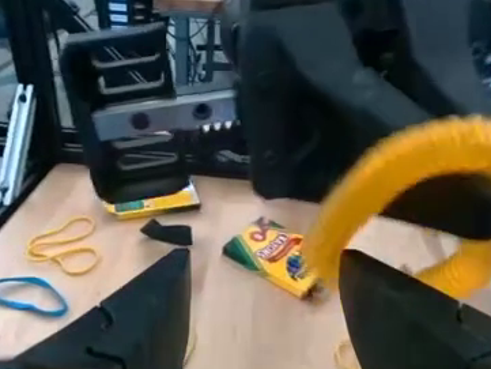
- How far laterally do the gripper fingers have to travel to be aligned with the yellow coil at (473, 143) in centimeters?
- right: 3.2 cm
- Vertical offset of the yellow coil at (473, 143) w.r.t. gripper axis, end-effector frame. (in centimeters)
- up: 3.7 cm
